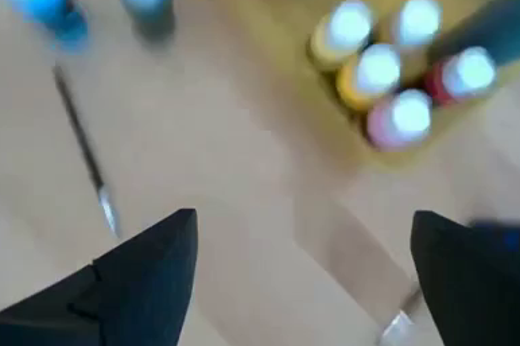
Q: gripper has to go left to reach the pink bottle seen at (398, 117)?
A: Nope
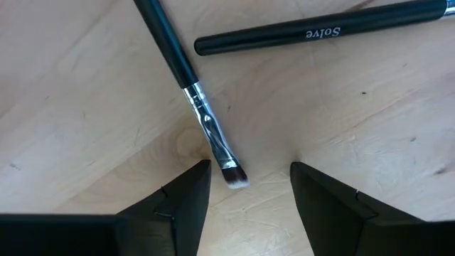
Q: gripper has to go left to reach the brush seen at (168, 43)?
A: Yep
